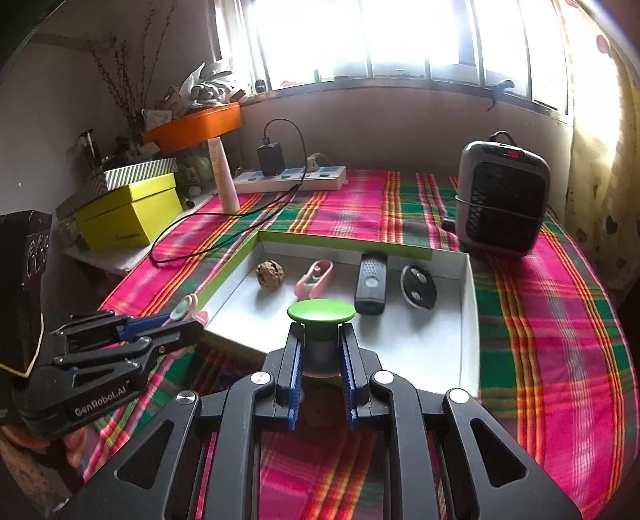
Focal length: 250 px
**Question:** Does the point at <278, 455> or the green-capped stopper @ <321, 320> sit farther from the camera? Format: JSON
**Answer:** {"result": "point at <278, 455>"}

**Question:** What's the 3D distance the point at <263, 94> to the green-capped stopper @ <321, 320> in centimetres? A rough figure will do. Format: JSON
**Answer:** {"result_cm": 69}

**Question:** Tell me the distance from the viewpoint to the point at <484, 208>. Use centimetres. A rough figure will do. Format: JSON
**Answer:** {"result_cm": 23}

**Question:** How much greater is the camera distance to the point at <166, 117> than to the point at <413, 361> in centimetres? A rough figure will do. Format: JSON
**Answer:** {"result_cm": 26}

**Question:** How far away does the point at <263, 94> sit from the point where this was shot in centimetres? A rough figure will do. Format: JSON
**Answer:** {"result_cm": 55}

**Question:** Could you estimate how far the point at <318, 248> is from the camera in centimetres? A rough figure will do. Format: JSON
**Answer:** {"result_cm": 28}

